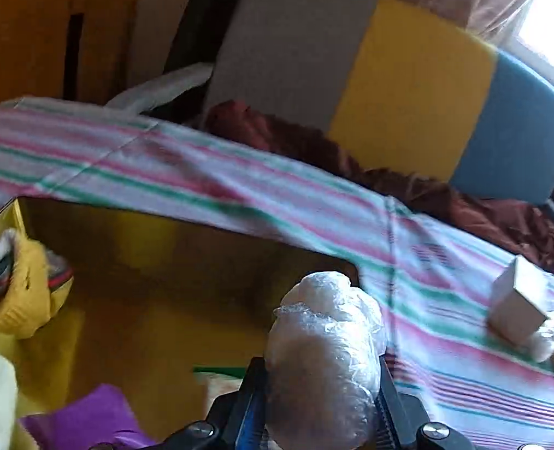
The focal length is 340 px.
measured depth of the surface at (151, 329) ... 20.2 cm.
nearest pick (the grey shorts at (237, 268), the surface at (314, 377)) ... Not in frame.
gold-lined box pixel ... (133, 235)
